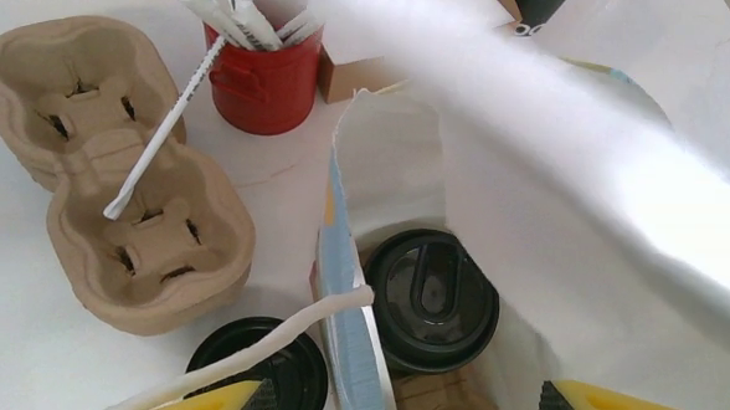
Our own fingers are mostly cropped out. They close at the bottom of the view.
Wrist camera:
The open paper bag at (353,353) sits 5 cm from the gripper's fingertips.
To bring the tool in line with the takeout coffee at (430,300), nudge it right.
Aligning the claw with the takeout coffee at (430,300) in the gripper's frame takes 2 cm to the right and 9 cm down.
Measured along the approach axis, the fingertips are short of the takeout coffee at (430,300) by 17 cm.
